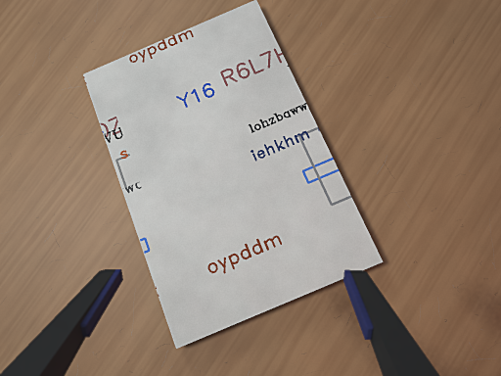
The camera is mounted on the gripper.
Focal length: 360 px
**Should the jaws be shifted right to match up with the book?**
No.

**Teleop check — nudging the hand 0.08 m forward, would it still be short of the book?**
Yes.

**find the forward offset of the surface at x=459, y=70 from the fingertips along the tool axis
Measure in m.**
Approximately 0.209 m.

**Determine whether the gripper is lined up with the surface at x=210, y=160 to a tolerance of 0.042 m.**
Yes.

